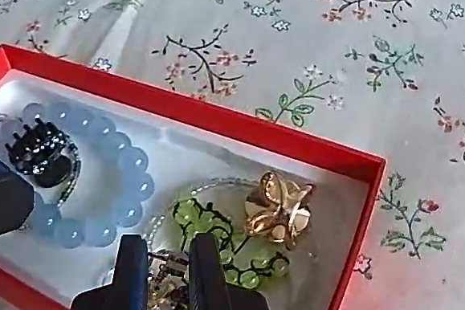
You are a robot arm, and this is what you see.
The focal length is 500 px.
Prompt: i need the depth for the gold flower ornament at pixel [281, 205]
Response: Roughly 16.1 centimeters.

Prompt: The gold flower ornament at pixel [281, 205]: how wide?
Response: Roughly 2.3 centimeters.

